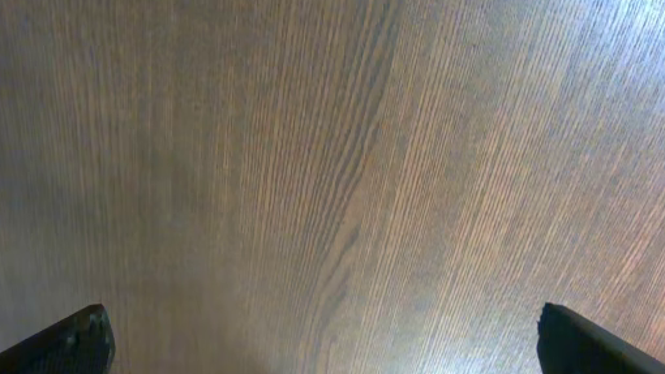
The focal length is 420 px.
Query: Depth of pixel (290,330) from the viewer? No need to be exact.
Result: 34 cm
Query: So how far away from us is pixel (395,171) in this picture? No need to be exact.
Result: 28 cm
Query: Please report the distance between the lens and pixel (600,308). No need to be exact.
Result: 31 cm
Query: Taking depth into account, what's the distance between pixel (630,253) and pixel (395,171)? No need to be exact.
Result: 17 cm
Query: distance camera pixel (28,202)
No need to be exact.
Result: 31 cm
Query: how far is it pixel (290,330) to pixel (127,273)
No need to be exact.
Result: 14 cm
